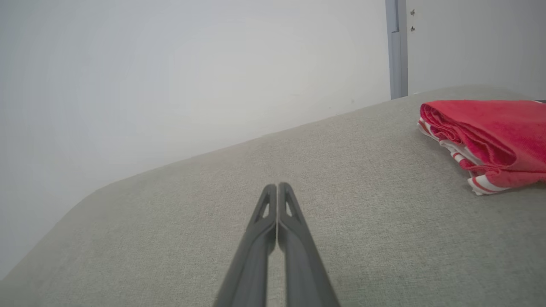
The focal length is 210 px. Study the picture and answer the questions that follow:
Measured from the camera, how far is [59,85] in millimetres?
624

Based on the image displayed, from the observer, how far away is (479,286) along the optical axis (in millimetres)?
150

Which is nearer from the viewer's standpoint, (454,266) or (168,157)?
(454,266)

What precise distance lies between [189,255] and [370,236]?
0.215 meters

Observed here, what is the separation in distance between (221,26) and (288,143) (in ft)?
1.220

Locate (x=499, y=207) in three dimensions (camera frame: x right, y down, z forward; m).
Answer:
(0.209, 0.051, 0.185)

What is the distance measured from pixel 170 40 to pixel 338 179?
0.563 m

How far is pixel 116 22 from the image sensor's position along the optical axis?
0.532 m

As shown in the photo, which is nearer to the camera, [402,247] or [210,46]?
[402,247]

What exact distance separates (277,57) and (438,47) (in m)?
0.472

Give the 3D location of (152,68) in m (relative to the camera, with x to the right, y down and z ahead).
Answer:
(-0.342, -0.240, 0.599)

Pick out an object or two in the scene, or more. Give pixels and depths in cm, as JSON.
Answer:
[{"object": "garment", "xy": [486, 140], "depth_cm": 19.3}]

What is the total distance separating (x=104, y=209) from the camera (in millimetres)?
465

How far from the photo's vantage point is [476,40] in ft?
1.907

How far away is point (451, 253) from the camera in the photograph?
173 millimetres

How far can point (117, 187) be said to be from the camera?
1.830 ft

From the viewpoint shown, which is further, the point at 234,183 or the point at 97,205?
the point at 97,205

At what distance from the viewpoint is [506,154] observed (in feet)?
0.589
